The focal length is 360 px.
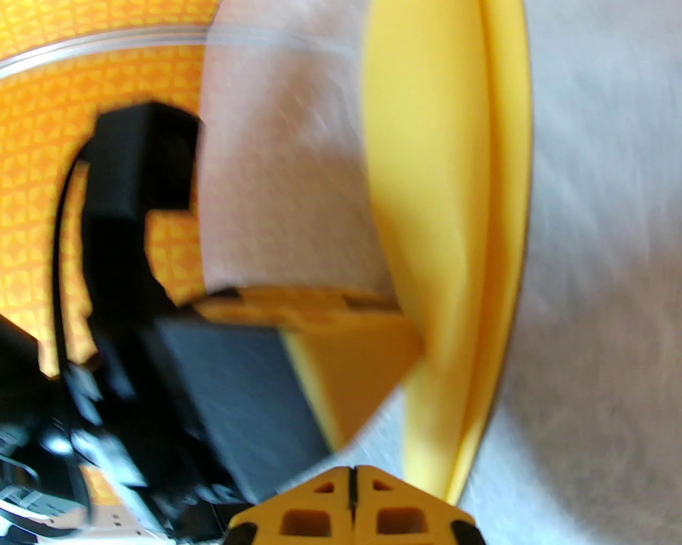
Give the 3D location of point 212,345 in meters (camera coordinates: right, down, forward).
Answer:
(-0.032, 0.012, 0.080)

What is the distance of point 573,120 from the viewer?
0.199ft

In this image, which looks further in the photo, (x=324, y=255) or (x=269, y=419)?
(x=324, y=255)

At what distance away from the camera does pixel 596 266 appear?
0.064 m

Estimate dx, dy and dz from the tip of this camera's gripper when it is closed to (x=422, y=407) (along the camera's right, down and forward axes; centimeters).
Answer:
(2.2, -1.2, 1.8)

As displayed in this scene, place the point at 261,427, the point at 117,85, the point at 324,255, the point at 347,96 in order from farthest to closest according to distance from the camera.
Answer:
1. the point at 117,85
2. the point at 324,255
3. the point at 347,96
4. the point at 261,427

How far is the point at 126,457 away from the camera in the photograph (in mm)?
76

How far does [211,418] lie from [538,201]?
0.323 ft

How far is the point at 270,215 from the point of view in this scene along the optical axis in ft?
0.773

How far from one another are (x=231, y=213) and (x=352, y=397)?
294 millimetres

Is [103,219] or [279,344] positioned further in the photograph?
[103,219]

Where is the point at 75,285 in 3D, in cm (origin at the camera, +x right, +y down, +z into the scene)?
(-49.3, -1.5, 50.3)

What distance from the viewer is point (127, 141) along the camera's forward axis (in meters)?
0.091

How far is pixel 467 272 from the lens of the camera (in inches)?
3.50

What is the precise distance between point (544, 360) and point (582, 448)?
0.087ft

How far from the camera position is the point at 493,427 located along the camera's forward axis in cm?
9.5

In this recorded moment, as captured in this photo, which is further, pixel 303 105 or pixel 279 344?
pixel 303 105

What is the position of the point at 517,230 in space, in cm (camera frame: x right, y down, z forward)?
(4.2, -1.5, 8.0)

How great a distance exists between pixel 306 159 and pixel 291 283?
76 millimetres

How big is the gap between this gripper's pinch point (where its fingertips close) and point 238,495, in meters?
0.039

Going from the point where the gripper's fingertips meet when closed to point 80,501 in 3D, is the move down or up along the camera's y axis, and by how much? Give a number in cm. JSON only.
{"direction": "down", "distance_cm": 7.0}

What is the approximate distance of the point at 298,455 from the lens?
3.30 inches

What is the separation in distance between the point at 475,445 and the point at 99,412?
11.7 cm

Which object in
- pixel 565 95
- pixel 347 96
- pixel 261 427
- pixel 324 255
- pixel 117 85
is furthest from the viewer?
pixel 117 85

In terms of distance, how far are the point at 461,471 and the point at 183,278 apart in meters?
0.609

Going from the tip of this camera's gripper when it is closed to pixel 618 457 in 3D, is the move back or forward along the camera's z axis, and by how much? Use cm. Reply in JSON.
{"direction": "back", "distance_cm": 3.2}

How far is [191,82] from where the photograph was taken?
54.4 centimetres
